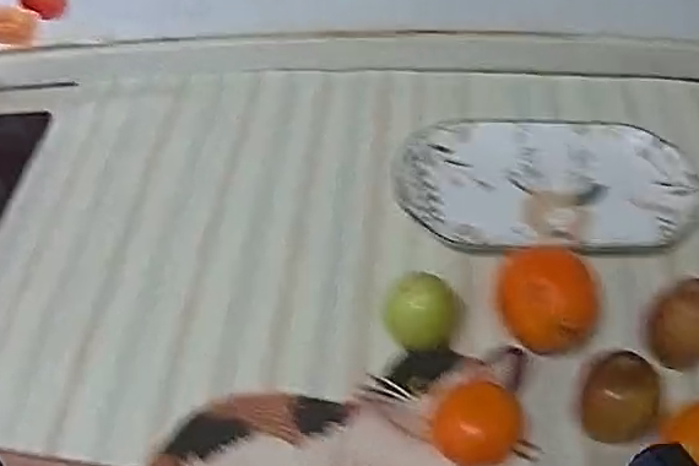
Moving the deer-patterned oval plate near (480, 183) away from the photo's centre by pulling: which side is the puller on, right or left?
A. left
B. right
B
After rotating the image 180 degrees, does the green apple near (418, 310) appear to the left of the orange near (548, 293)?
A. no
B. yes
A
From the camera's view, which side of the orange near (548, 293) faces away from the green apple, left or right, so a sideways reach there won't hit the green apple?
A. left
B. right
B
